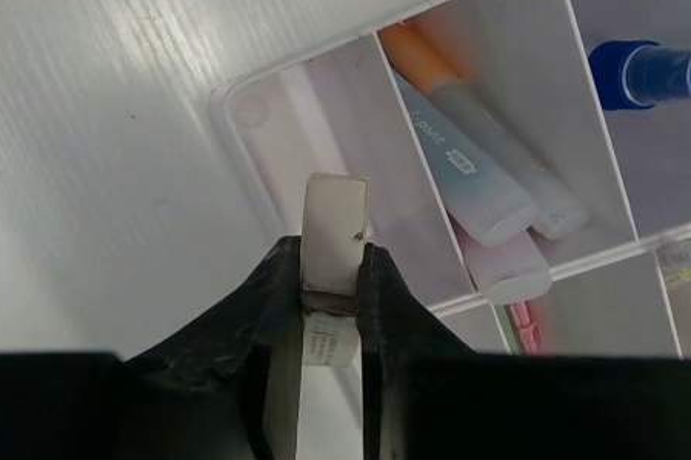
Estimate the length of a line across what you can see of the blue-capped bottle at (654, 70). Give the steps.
Actual size ≈ 1.9 cm
Endpoints: (654, 42), (654, 106)
Apparent size = 106 - 42 = 64 px
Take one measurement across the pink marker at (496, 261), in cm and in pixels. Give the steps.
Actual size ≈ 2.3 cm
Endpoints: (470, 270), (539, 249)
Apparent size = √((539 - 470)² + (270 - 249)²) = 72 px
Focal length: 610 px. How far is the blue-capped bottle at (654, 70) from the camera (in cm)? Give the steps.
Distance from the camera = focal length × actual size / apparent size = 610 × 1.9 / 64 = 18.1 cm
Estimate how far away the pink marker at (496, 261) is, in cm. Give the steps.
Distance from the camera = focal length × actual size / apparent size = 610 × 2.3 / 72 = 19.5 cm
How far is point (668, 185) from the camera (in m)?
0.209
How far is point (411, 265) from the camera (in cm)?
22.9
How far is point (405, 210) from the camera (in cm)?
22.3
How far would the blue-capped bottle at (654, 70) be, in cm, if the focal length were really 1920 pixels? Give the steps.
Distance from the camera = focal length × actual size / apparent size = 1920 × 1.9 / 64 = 57.0 cm
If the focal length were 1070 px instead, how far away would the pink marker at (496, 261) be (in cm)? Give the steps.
Distance from the camera = focal length × actual size / apparent size = 1070 × 2.3 / 72 = 34.2 cm
